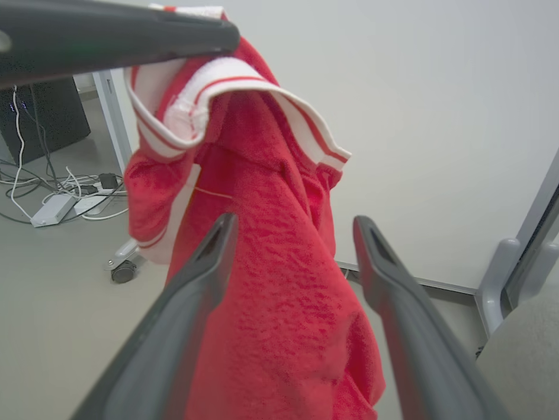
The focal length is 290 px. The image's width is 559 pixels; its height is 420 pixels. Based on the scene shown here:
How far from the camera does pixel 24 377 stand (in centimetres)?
60.1

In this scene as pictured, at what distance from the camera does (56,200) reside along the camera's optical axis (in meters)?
1.182

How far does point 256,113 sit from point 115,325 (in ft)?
2.536

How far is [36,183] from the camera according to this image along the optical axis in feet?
4.452

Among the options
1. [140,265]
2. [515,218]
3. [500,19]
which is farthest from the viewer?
[140,265]

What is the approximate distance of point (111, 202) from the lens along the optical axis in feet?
3.939

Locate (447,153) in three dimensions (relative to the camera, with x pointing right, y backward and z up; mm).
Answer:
(323, -532, 108)

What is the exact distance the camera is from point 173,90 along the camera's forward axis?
0.317 feet

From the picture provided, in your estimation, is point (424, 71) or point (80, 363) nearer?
point (424, 71)

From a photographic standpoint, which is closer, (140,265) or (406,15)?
(406,15)

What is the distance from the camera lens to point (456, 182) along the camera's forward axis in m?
0.554

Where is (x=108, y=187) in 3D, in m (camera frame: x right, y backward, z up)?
(-0.724, -1.252, 0.096)

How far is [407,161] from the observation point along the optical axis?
56.7 centimetres

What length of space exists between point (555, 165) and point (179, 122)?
659 mm

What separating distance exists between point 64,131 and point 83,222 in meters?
0.970

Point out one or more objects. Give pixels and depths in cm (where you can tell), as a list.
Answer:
- black case (39, 109)
- hanging cloth (275, 282): 12.7 cm

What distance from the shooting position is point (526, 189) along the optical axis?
51.4cm

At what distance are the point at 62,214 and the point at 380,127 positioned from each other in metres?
1.179
